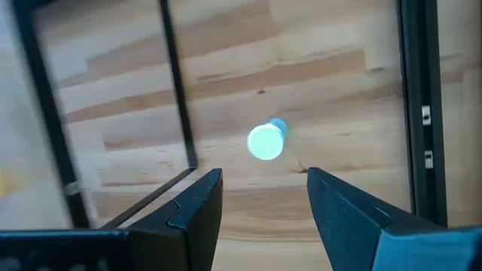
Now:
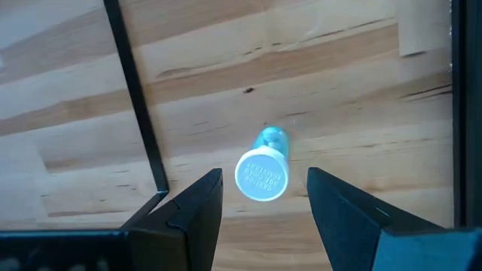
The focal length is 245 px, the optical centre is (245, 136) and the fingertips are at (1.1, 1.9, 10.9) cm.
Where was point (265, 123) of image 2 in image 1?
[271, 116]
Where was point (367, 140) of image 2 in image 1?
[344, 130]
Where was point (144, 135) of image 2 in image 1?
[183, 123]
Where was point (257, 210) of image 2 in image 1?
[262, 183]
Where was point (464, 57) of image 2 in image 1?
[405, 74]
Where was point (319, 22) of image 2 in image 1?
[311, 46]
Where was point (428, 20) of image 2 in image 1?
[386, 46]
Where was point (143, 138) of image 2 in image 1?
[182, 125]
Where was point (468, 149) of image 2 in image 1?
[413, 136]
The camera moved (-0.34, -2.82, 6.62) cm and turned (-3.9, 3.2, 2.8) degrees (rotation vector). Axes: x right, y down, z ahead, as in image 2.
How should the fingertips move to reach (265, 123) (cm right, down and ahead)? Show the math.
Match in image 1: (271, 116)
Lens distortion: small
With the camera's turn undone = (271, 116) rotated by (3.9, -3.2, -2.8) degrees = (256, 98)
Parallax in y = 98 − 123 = -25 px
Pixels from centre = 98 − 136 = -38 px
Depth = (focal length × move down − pixels from centre × move ahead) ÷ parallax = (245 × (-2.82) − (-38) × 6.62) ÷ (-25) = (-690.9 − (-251.56)) ÷ (-25) = -439.34 ÷ (-25) = 17.6 cm
Right of the camera = (x − centre x) × depth ÷ focal length = (265 − 245) × 17.6 ÷ 245 = 1.4 cm
Down from the camera = (y − centre y) × depth ÷ focal length = (123 − 136) × 17.6 ÷ 245 = -0.9 cm
From the fingertips = (right, down, depth) − fingertips = (1.4, -0.9, 17.6) − (1.1, 1.9, 10.9) = (0.3, -2.8, 6.7) cm
Would the fingertips close on that exact spot? no
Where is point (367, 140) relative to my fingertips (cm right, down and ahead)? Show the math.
Match in image 1: (344, 130)
Lens distortion: small
With the camera's turn undone = (344, 130) rotated by (3.9, -3.2, -2.8) degrees = (328, 109)
Parallax in x = 328 − 367 = -39 px
Pixels from centre = 328 − 245 = 83 px
Depth = (focal length × move right − pixels from centre × move ahead) ÷ parallax = (245 × (-0.34) − 83 × 6.62) ÷ (-39) = (-83.3 − 549.46) ÷ (-39) = -632.76 ÷ (-39) = 16.2 cm
Right of the camera = (x − centre x) × depth ÷ focal length = (367 − 245) × 16.2 ÷ 245 = 8.1 cm
Down from the camera = (y − centre y) × depth ÷ focal length = (140 − 136) × 16.2 ÷ 245 = 0.3 cm
From the fingertips = (right, down, depth) − fingertips = (8.1, 0.3, 16.2) − (1.1, 1.9, 10.9) = (7.0, -1.6, 5.3) cm
Would the fingertips close on that exact spot? no
